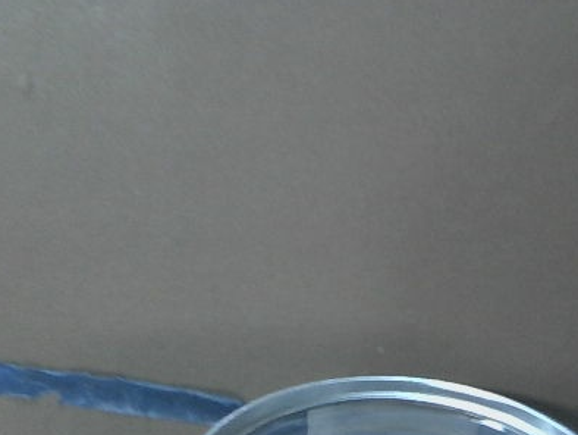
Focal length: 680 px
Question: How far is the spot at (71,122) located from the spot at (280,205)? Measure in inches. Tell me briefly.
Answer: It's about 2.3 in.

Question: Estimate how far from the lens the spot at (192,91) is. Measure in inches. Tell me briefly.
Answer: I'd estimate 6.6 in.

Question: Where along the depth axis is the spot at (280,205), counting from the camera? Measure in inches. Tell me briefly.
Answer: 6.5 in from the camera.

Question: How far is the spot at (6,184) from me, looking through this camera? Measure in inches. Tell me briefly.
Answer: The camera is 7.4 in from the spot at (6,184).

